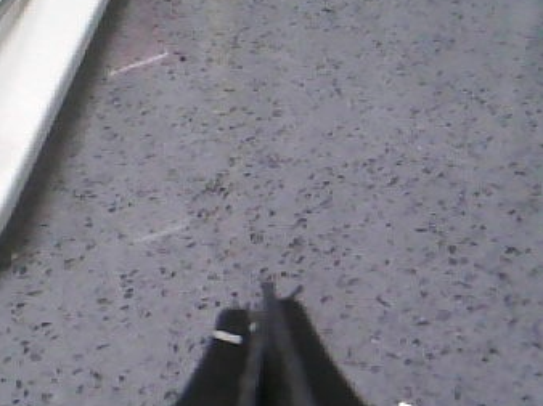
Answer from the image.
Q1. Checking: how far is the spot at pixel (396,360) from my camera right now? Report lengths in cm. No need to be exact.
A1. Close to 18 centimeters.

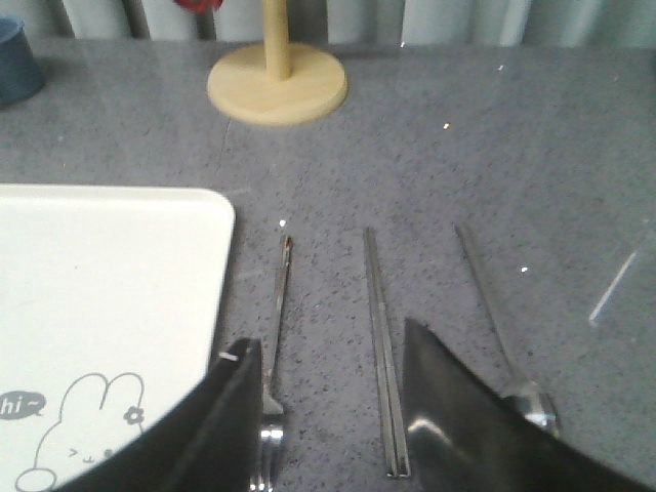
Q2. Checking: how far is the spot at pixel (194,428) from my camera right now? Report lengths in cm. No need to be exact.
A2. Close to 8 centimeters.

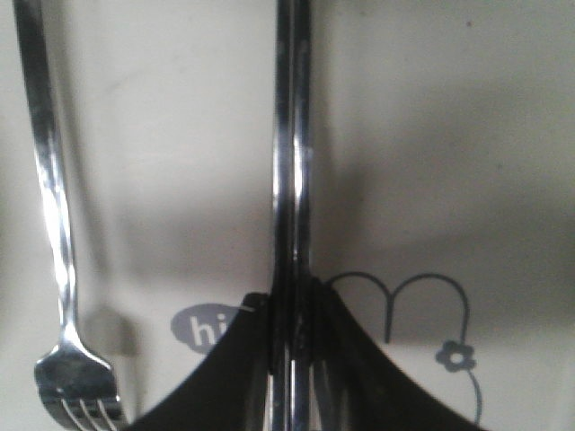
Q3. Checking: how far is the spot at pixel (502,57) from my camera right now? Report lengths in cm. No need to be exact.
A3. Close to 11 centimeters.

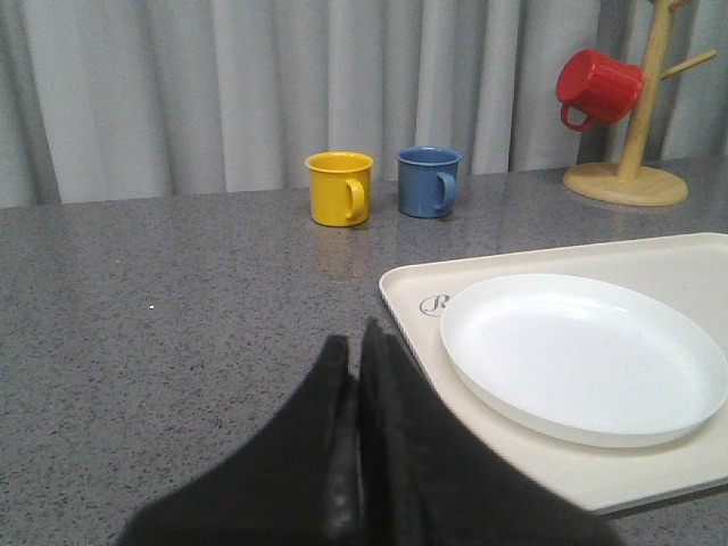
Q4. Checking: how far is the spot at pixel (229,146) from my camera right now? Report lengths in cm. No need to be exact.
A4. Close to 72 centimeters.

